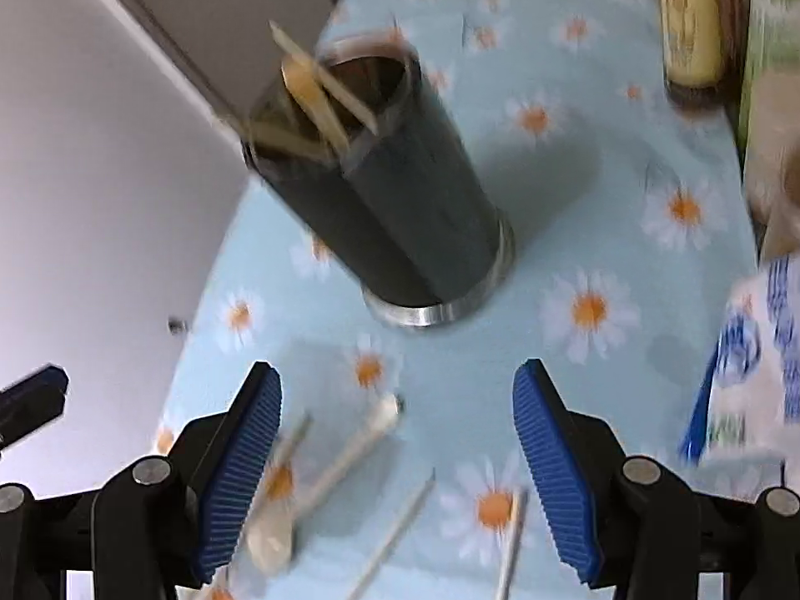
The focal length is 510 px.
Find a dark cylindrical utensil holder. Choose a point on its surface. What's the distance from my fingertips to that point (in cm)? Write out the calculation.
Where the fingertips would meet: pixel (398, 387), depth ≈ 12.9 cm
Dark cylindrical utensil holder: pixel (400, 207), depth ≈ 26.2 cm
Ahead = object depth - fingertip depth = 26.2 - 12.9 = 13.3 cm
Right of the fingertips ≈ 0.2 cm
Down from the fingertips ≈ -5.6 cm
Distance = sqrt(ahead^2 + right^2 + down^2) = sqrt(13.3^2 + 0.2^2 + (-5.6)^2) = 14.4 cm
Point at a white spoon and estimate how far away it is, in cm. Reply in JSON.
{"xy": [271, 534], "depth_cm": 30.3}
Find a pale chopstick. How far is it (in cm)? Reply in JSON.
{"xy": [415, 504], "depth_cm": 28.0}
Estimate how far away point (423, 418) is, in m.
0.311
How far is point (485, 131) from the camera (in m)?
0.432
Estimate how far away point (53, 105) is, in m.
1.255
